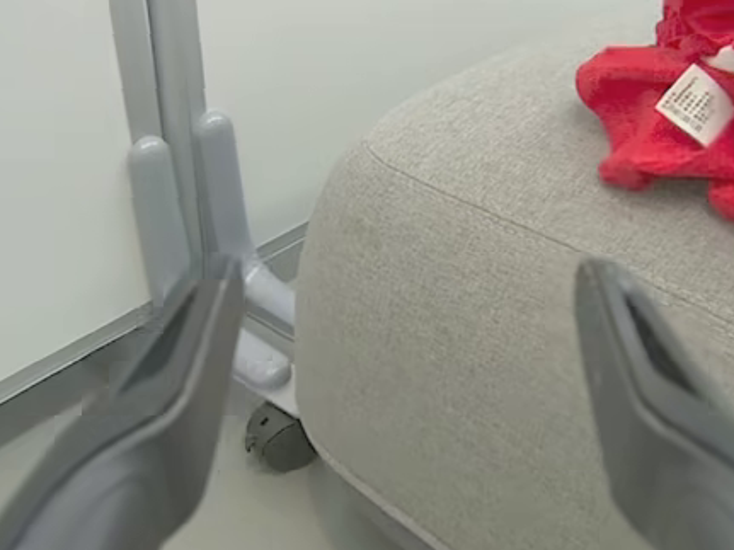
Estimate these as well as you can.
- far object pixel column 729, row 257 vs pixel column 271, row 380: pixel column 271, row 380
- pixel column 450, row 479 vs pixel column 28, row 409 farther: pixel column 28, row 409
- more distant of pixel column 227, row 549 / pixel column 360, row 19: pixel column 360, row 19
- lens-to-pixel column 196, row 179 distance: 0.742 metres
